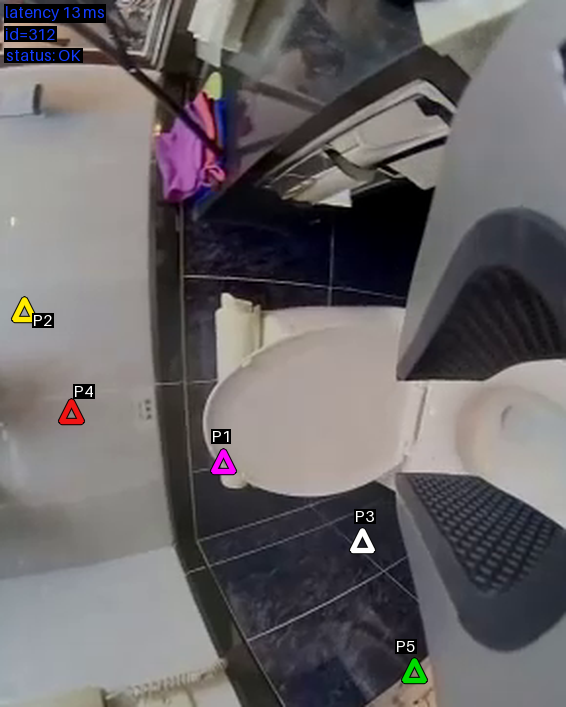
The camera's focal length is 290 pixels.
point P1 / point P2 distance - 480 millimeters
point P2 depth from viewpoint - 445 millimeters
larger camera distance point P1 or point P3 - Point P3
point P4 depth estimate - 505 millimeters
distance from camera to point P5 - 344 millimeters
